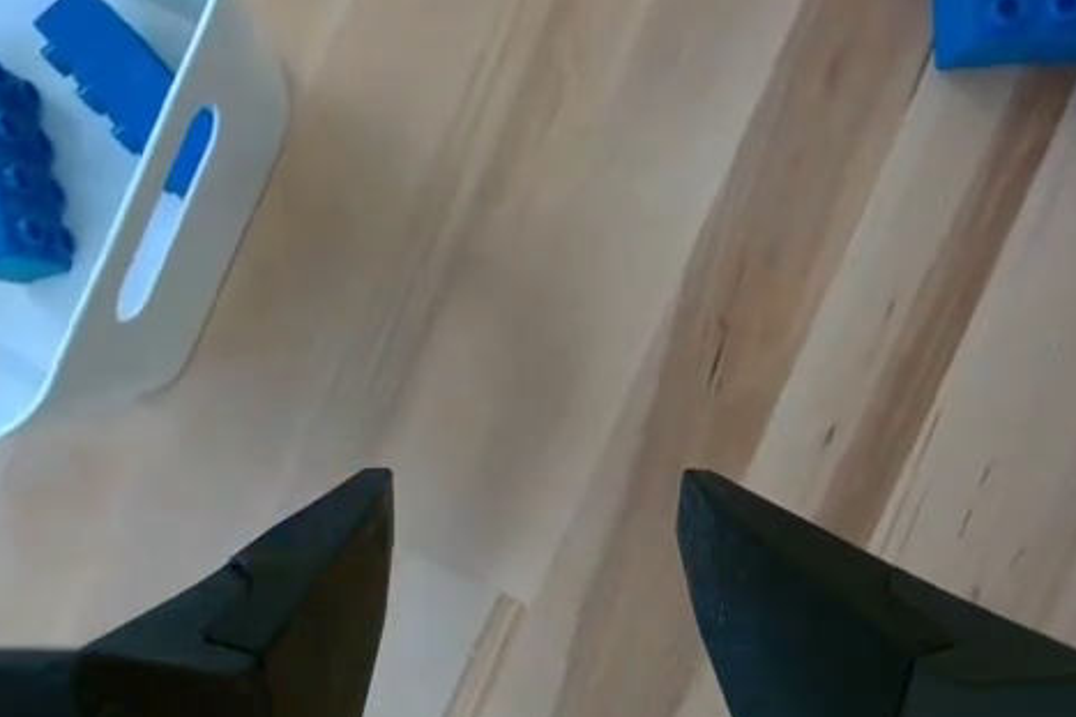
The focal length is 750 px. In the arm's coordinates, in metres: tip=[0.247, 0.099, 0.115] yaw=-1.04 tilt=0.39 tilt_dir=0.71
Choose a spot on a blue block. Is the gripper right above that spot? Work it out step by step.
Blue block: pixel (97, 51)
Where the gripper would land: (543, 452)
Error right in the picture ≈ -0.126 m
Error up in the picture ≈ 0.117 m
Picture right, in the arm's axes = (cos(yaw), sin(yaw)) = (cos(-1.04), sin(-1.04)) = (0.506, -0.862)
Picture up, in the arm's axes = (-sin(yaw), cos(yaw)) = (0.862, 0.506)
Move = error right · picture right + error up · picture up = -0.126 · (0.506, -0.862) + 0.117 · (0.862, 0.506) = (0.037, 0.168) m
Goal = tip + move = (0.247, 0.099) + (0.037, 0.168) = (0.284, 0.267) m
Distance to move = √(0.037² + 0.168²) = 0.172 m
Lined up (within 0.02 m)? 0.172 ≥ 0.02, so no
